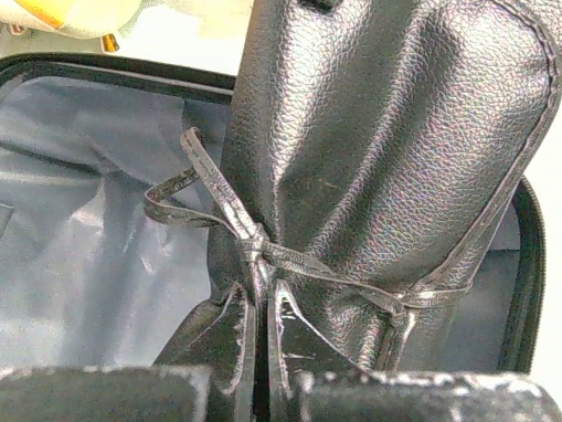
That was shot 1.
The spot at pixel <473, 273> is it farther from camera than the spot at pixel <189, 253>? No.
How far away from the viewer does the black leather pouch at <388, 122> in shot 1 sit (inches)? 5.2
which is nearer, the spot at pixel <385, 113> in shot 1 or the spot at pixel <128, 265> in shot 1 spot at pixel <385, 113> in shot 1
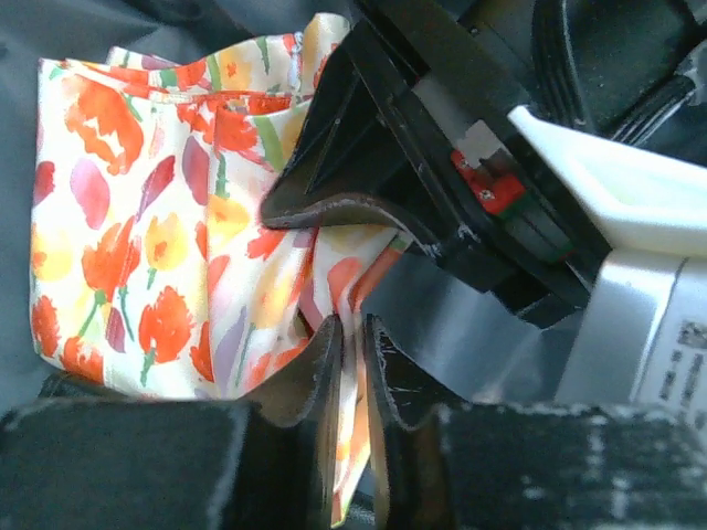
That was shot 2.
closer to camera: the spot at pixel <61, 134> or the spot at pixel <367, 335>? spot at pixel <367, 335>
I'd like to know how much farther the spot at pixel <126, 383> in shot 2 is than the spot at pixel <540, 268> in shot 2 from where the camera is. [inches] 4.6
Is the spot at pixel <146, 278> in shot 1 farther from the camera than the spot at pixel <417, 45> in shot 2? Yes.
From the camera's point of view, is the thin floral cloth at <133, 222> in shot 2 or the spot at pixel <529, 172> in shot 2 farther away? thin floral cloth at <133, 222> in shot 2
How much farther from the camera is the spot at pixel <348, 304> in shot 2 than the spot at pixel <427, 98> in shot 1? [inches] 0.8
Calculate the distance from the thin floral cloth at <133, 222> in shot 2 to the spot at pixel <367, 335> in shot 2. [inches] 6.2
